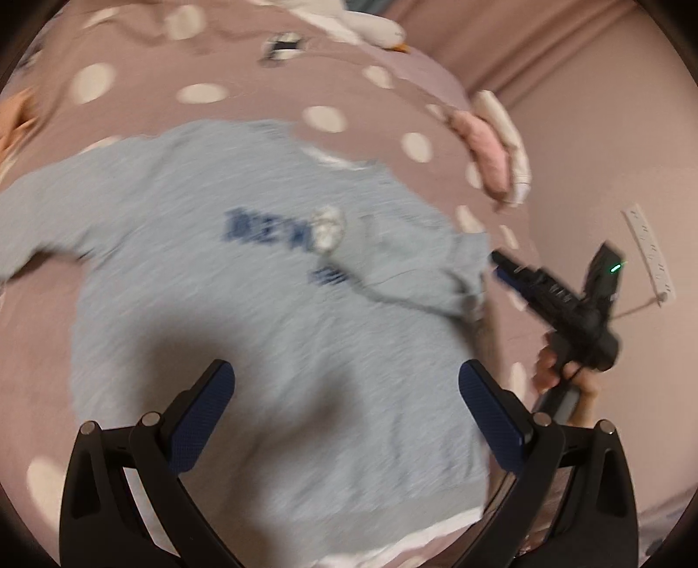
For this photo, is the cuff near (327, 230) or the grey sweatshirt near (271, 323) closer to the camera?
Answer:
grey sweatshirt
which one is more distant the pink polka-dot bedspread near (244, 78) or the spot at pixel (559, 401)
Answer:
pink polka-dot bedspread near (244, 78)
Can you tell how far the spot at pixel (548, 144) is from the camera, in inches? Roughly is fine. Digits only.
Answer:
35
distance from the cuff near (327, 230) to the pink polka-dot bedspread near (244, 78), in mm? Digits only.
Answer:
298
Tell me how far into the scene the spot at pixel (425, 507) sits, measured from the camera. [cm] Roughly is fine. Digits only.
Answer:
18
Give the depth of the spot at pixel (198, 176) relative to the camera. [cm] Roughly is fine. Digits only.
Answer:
21
